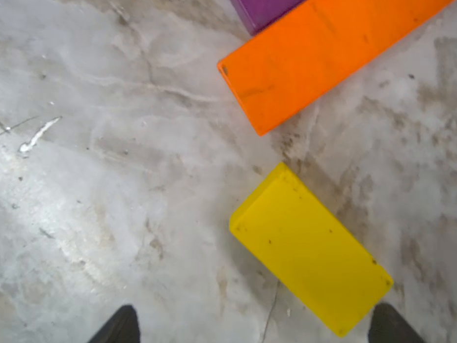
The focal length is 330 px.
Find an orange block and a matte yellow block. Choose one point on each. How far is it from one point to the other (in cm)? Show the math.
Orange block: pixel (327, 39), depth ≈ 11.4 cm
Matte yellow block: pixel (284, 225), depth ≈ 11.9 cm
Gap in the image plane ≈ 6.3 cm
Depth gap = 11.9 - 11.4 = 0.5 cm
Total distance = √(gap in the image plane² + depth gap²) = √(6.3² + 0.5²) = 6.3 cm
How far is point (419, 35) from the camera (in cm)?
13.1
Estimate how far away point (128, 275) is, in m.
0.133
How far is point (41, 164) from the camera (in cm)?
12.6
